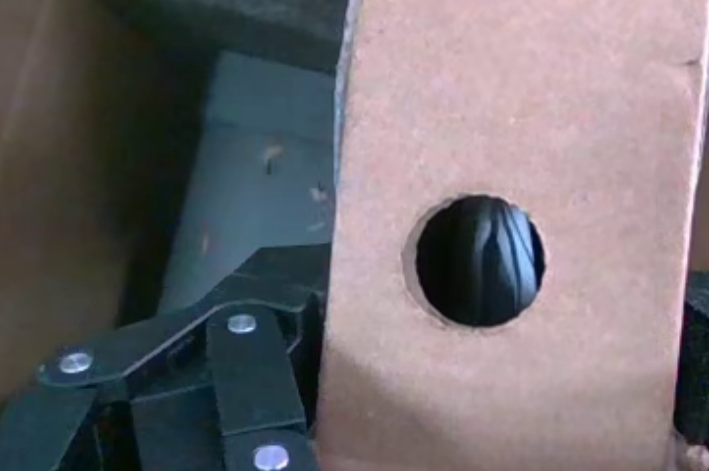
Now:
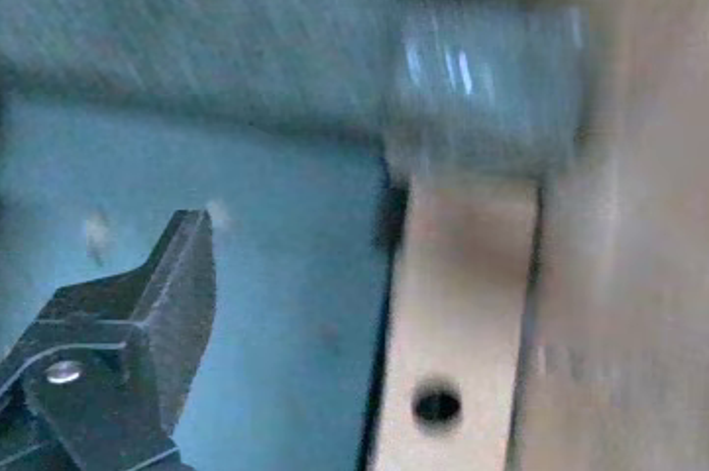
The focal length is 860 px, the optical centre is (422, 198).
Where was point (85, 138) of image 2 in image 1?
[271, 83]
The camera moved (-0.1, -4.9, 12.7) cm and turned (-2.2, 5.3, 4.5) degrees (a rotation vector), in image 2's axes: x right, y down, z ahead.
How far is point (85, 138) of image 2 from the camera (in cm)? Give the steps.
Match in image 1: (271, 83)
Lens distortion: small
Without the rotation = (271, 83) rotated by (2.2, -5.3, -4.5) degrees = (176, 62)
Shift in x = 176 - 85 = 91 px
Pixels from centre = 176 - 422 = -246 px
Depth = (focal length * move right - pixels from centre * move ahead) / shift = (860 * (-0.1) - (-246) * 12.7) / 91 = (-86 - (-3124.2)) / 91 = 3038.2 / 91 = 33.4 cm
